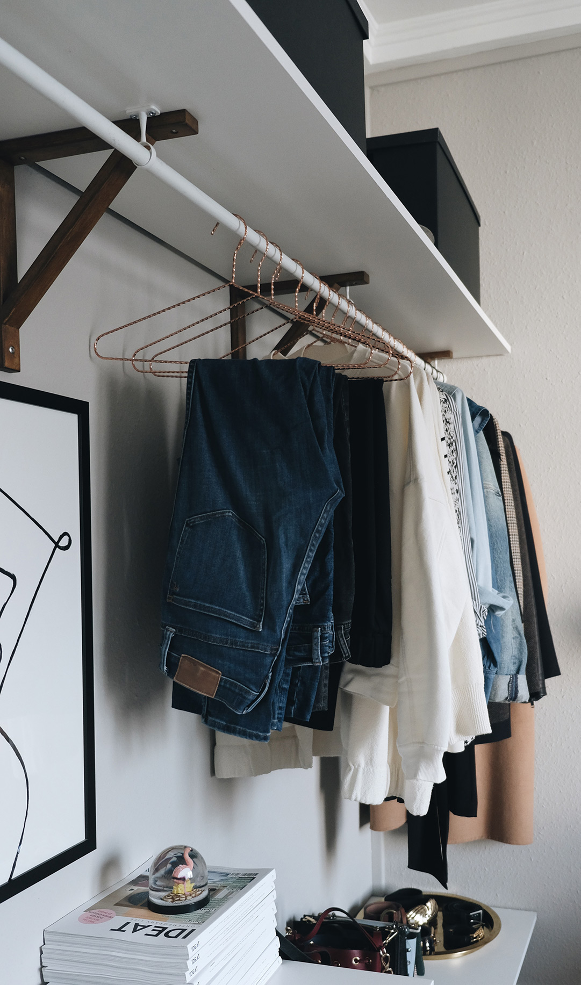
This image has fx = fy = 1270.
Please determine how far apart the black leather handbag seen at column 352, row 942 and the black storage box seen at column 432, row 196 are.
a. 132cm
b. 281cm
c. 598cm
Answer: a.
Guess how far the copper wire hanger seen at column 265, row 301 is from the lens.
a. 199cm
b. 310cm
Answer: a.
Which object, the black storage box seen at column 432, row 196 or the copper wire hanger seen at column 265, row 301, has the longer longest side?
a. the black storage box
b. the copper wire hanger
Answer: b.
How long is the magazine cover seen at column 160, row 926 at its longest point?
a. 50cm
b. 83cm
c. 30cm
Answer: c.
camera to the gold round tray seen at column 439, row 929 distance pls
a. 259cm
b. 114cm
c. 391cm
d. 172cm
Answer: a.
